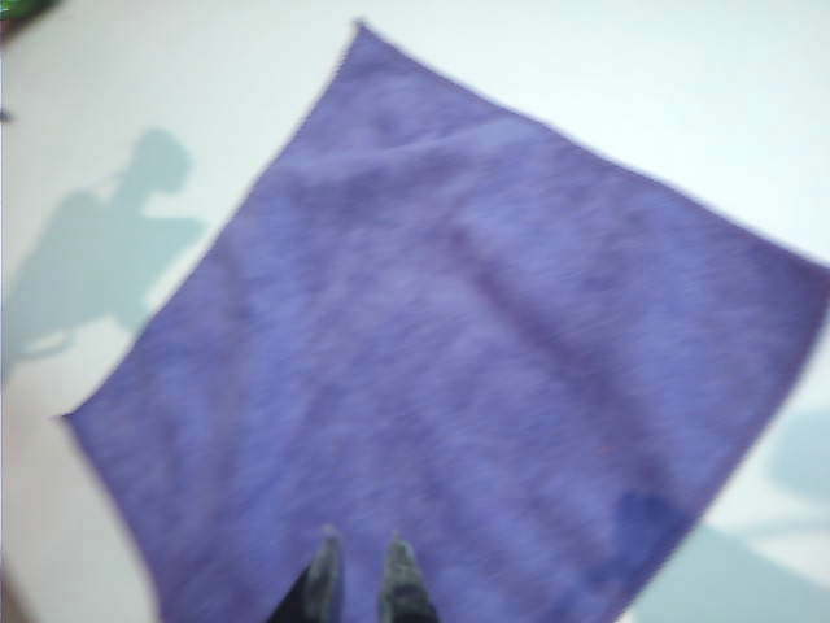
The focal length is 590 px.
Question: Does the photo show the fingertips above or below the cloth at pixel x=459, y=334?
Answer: below

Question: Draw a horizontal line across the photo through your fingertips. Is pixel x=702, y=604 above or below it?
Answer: below

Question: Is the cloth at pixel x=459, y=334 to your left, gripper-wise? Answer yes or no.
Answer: no

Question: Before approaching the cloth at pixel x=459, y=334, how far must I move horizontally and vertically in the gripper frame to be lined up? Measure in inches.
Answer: 0.9in to the right, 2.8in down

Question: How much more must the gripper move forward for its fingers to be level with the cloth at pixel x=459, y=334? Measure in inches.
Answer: 6.5in

